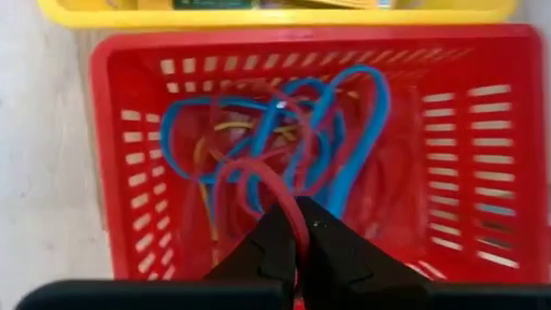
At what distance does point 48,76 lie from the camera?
0.141 meters

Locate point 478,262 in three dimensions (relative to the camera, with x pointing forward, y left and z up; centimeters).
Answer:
(15.7, -8.9, -4.7)

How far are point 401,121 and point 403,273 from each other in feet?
0.413

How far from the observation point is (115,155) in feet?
0.316

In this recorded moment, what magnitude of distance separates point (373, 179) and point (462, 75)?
0.060m

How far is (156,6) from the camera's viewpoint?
0.435 ft

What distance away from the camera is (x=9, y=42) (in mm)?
137

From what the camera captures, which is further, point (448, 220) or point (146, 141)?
point (448, 220)

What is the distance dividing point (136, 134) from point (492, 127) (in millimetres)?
138

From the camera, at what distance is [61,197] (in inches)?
5.69

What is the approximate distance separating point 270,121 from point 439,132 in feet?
0.273

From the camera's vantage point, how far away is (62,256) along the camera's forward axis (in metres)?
0.146

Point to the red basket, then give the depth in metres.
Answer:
(132, 149), 0.110 metres

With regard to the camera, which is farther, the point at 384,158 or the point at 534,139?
the point at 384,158

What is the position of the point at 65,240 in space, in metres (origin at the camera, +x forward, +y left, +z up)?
(0.146, 0.090, -0.037)

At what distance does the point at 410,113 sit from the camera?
17.6cm

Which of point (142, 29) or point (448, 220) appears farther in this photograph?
point (448, 220)

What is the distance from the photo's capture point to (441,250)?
0.174 metres
